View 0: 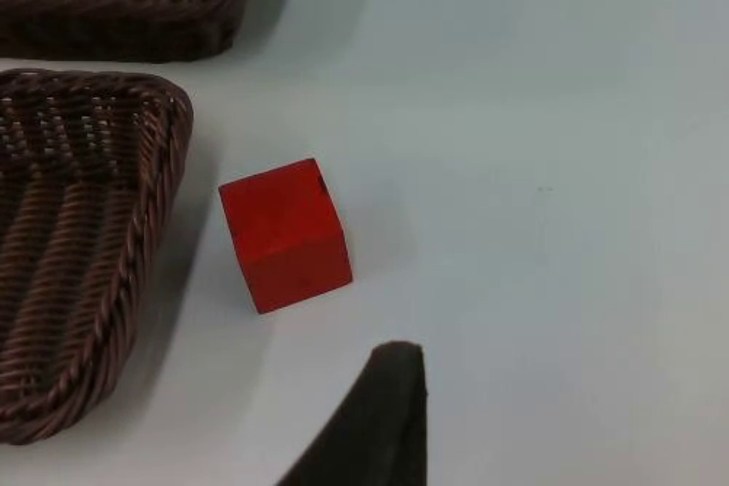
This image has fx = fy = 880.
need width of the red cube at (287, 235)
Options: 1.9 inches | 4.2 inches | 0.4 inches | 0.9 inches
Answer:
1.9 inches
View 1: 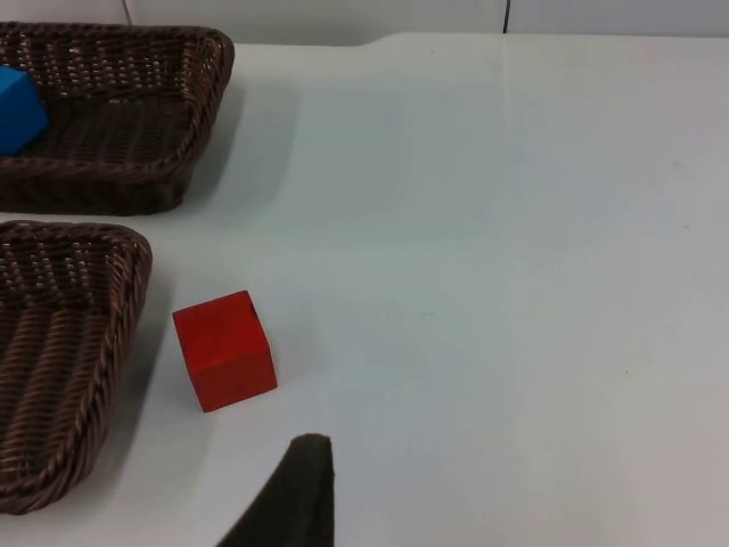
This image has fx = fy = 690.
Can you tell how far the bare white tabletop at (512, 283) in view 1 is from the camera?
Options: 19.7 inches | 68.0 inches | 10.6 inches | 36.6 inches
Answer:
19.7 inches
